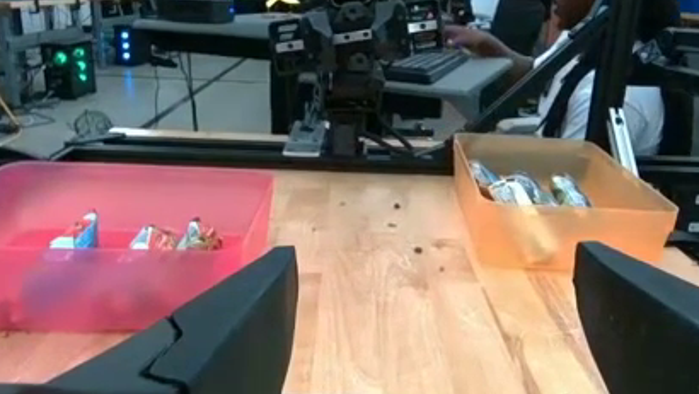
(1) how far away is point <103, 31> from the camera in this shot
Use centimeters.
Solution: 545.2 cm
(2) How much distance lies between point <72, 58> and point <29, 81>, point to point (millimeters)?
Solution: 384 mm
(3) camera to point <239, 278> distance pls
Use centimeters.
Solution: 9.1 cm
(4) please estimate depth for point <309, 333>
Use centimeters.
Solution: 41.5 cm
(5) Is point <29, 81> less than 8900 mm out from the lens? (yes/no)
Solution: yes
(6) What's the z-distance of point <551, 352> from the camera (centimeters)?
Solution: 39.9 cm
